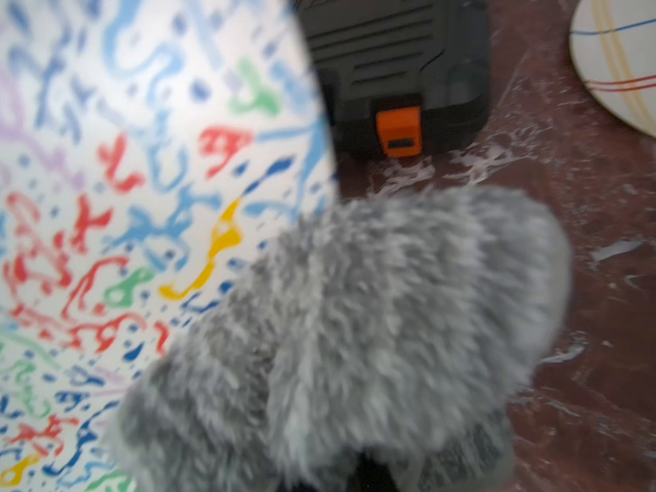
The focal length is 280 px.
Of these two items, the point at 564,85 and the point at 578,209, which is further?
the point at 564,85

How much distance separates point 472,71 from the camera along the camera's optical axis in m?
0.211

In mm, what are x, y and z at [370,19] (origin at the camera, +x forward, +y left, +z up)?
(264, -41, 204)

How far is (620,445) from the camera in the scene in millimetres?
178

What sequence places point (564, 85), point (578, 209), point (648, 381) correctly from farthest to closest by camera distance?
1. point (564, 85)
2. point (578, 209)
3. point (648, 381)

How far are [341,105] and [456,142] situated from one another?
0.112 metres

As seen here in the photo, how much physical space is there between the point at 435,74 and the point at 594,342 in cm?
22.3

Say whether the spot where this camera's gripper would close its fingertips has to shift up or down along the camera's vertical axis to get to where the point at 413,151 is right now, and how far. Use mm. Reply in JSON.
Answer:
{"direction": "up", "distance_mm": 137}

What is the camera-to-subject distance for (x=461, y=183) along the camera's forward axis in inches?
10.46

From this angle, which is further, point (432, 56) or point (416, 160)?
point (416, 160)

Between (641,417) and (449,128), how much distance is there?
0.754 feet

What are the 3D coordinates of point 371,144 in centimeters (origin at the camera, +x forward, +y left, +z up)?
(26.8, -4.3, 9.3)

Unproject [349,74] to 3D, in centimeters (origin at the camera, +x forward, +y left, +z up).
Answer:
(25.1, -2.0, 14.7)

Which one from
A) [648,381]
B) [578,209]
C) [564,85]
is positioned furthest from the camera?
[564,85]

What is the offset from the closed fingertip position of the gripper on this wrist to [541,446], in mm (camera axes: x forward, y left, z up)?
(95, -147, -81)

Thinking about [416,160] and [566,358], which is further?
[416,160]

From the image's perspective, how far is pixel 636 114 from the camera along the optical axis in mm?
222

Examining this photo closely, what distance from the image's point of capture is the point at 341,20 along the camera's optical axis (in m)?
0.280

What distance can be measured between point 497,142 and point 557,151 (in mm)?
49

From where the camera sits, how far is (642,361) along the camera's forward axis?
0.185m

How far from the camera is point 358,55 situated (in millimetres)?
256

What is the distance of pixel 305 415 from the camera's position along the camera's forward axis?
0.232 feet

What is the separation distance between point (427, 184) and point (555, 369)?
175mm

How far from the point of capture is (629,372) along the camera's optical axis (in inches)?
7.31

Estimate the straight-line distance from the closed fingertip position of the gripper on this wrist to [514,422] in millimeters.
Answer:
184
